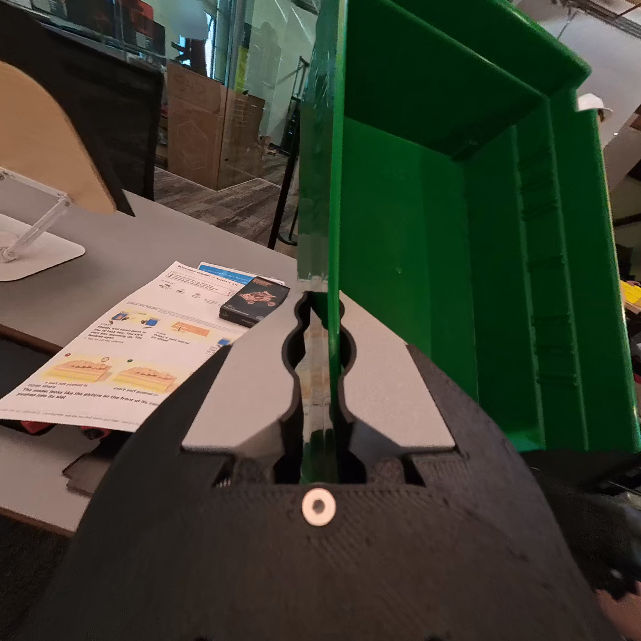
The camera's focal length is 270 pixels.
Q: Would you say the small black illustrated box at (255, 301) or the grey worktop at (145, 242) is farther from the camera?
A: grey worktop
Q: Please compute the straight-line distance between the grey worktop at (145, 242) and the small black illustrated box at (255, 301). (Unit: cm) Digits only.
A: 34.9
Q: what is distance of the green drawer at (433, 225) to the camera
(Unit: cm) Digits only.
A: 24.2
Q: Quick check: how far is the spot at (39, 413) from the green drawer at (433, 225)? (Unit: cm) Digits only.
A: 46.1
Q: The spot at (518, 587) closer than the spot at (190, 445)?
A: Yes.
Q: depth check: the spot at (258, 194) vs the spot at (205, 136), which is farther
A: spot at (258, 194)
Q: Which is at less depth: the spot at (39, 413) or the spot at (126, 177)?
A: spot at (39, 413)
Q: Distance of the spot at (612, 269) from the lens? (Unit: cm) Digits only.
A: 17.7
